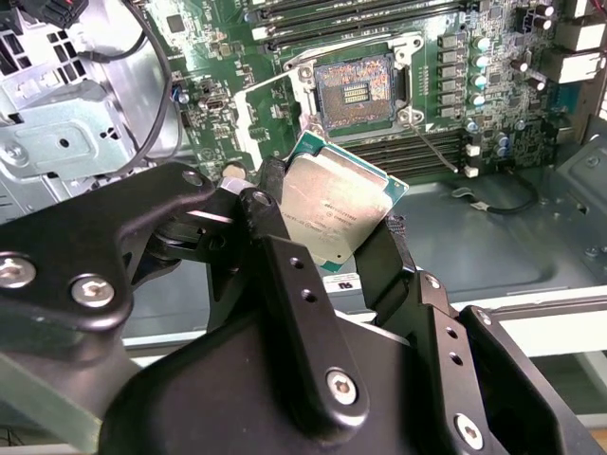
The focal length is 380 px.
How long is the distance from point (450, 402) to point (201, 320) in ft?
0.643

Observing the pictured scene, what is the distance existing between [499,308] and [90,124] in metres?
0.266

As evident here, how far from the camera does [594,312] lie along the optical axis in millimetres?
213

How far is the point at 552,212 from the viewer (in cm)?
27.4

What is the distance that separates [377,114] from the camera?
0.982 ft

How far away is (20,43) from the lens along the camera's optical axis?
23.3 cm

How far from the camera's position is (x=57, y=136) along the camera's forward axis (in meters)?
0.231

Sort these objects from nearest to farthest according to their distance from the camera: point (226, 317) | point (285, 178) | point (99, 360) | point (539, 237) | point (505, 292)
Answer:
point (99, 360)
point (226, 317)
point (285, 178)
point (505, 292)
point (539, 237)

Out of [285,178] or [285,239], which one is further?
[285,178]

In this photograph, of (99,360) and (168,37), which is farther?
(168,37)

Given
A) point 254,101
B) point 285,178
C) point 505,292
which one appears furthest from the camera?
point 254,101

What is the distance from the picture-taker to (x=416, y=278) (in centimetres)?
11.8

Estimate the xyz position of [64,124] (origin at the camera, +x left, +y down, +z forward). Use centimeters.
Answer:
(14.5, -6.2, 22.7)

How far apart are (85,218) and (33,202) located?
23.3cm

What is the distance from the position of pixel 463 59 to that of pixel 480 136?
0.197ft

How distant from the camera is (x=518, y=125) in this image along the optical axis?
30.2 cm

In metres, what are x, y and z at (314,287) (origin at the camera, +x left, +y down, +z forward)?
(-0.003, 0.014, 0.084)

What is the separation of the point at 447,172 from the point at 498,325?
0.243 metres

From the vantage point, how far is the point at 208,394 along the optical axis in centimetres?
6.0

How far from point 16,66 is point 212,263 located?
0.709 feet

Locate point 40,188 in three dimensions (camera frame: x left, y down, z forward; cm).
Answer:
(17.9, -2.6, 25.3)

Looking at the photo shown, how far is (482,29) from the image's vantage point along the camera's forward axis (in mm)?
264
